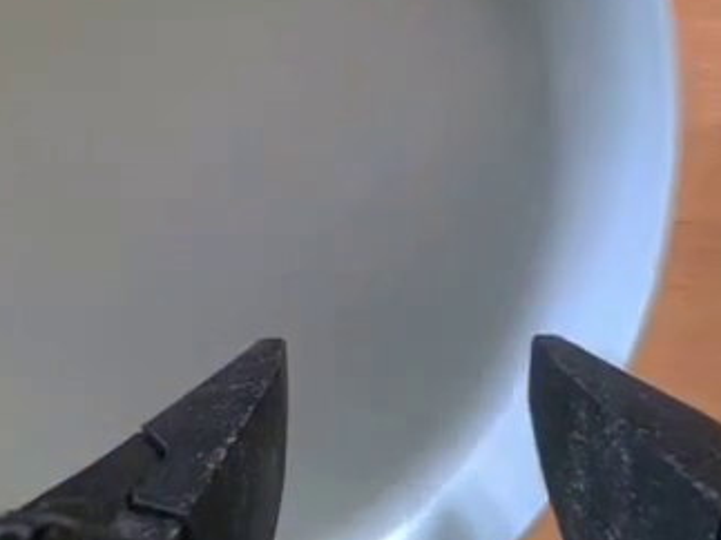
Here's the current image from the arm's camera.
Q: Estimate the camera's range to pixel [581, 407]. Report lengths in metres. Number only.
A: 0.088
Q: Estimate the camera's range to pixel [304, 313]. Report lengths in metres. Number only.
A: 0.146
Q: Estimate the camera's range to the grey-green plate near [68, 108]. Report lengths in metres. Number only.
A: 0.138
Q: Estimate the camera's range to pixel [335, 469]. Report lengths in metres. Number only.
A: 0.149
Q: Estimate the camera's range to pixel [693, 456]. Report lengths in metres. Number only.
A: 0.069
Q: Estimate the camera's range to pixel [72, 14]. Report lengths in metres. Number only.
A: 0.134
